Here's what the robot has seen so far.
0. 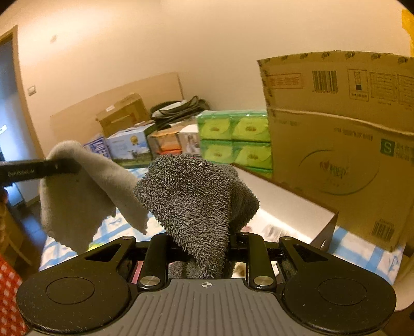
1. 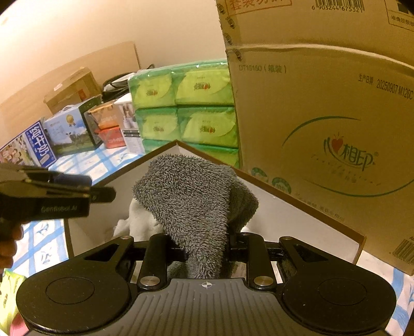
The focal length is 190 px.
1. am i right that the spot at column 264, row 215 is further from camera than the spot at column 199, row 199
Yes
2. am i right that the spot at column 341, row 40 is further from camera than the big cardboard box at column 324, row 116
No
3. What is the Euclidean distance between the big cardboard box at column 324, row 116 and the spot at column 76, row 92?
About 153.2 cm apart.
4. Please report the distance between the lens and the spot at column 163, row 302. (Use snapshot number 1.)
The depth is 4.6 cm.
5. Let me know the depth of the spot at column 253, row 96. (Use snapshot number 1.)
26.2 cm or so.
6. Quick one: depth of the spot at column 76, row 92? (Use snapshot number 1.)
About 109.5 cm.
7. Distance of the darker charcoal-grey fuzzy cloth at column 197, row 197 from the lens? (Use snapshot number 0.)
9.4 cm.
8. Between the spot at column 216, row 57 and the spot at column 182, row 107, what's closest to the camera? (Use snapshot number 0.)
The nearer one is the spot at column 216, row 57.
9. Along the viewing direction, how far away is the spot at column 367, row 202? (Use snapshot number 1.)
About 18.9 cm.
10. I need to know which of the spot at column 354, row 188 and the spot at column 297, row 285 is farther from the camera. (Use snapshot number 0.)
That would be the spot at column 354, row 188.
